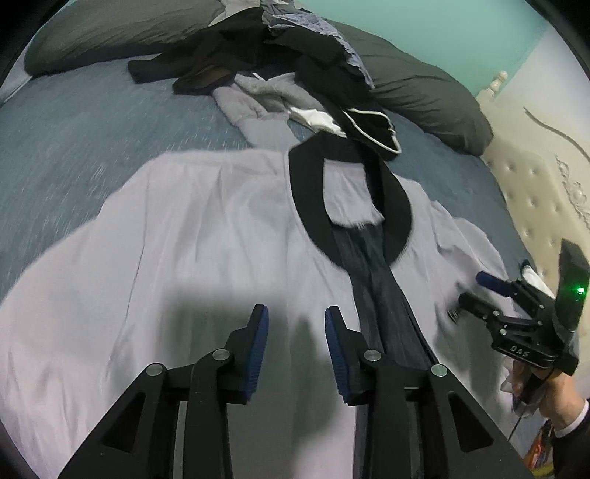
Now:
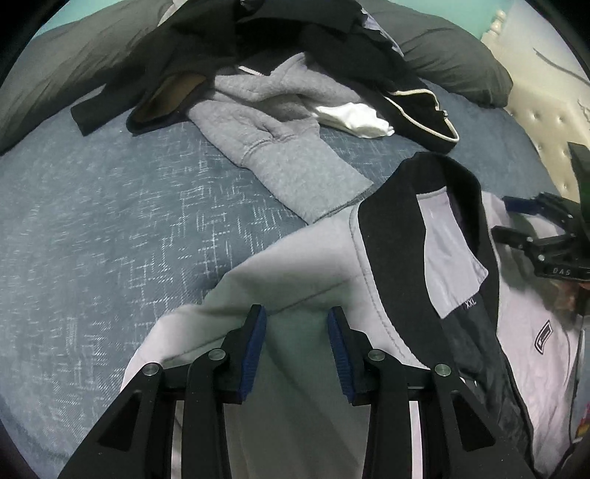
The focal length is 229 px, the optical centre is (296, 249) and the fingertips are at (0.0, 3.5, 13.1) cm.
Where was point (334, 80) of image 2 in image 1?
[308, 93]
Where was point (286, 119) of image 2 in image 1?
[270, 110]
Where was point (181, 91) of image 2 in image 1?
[213, 76]
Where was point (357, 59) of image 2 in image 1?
[330, 83]
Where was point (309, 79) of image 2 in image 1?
[290, 88]
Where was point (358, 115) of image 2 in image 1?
[317, 117]
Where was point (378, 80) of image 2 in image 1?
[342, 99]
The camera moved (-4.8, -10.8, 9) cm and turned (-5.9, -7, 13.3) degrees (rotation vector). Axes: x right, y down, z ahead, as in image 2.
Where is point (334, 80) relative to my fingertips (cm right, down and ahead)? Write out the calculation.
Match in image 1: (308, 93)
Lens distortion: too large to triangulate
Depth ≈ 18.9 cm
Right of the camera ≈ 4.0 cm
Down from the camera ≈ -17.8 cm
From the fingertips = (right, down, depth) - fingertips = (4.0, -17.8, 18.9) - (0.0, 3.5, 13.1) = (4.0, -21.3, 5.8) cm
If I closed now, would that point be between the fingertips? no
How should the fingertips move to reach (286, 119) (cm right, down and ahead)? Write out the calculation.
Match in image 1: (270, 110)
Lens distortion: too large to triangulate
Depth ≈ 18.9 cm
Right of the camera ≈ -1.0 cm
Down from the camera ≈ -12.2 cm
From the fingertips = (right, down, depth) - fingertips = (-1.0, -12.2, 18.9) - (0.0, 3.5, 13.1) = (-1.0, -15.7, 5.8) cm
If I closed now, would that point be between the fingertips? no
